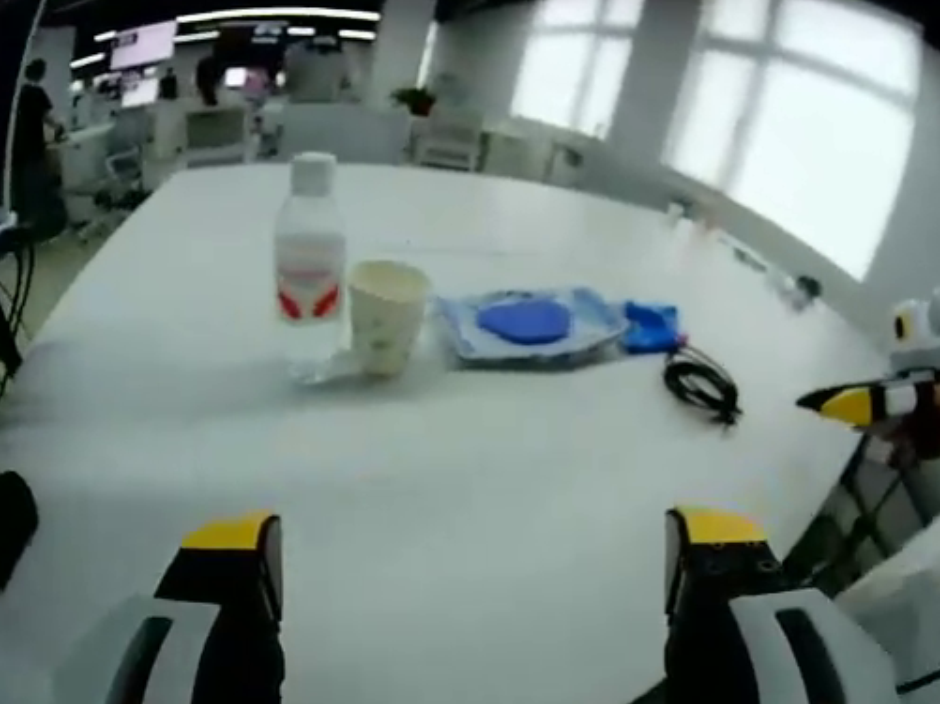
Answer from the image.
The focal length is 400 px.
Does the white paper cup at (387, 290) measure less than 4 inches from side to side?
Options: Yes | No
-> Yes
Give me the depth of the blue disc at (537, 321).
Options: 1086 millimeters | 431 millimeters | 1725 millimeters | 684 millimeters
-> 431 millimeters
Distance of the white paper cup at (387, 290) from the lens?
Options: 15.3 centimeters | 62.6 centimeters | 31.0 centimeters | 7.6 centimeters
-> 31.0 centimeters
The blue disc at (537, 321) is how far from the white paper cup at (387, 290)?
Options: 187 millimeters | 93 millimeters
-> 187 millimeters
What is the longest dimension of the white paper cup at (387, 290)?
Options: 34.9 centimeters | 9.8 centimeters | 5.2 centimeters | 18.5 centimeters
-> 9.8 centimeters
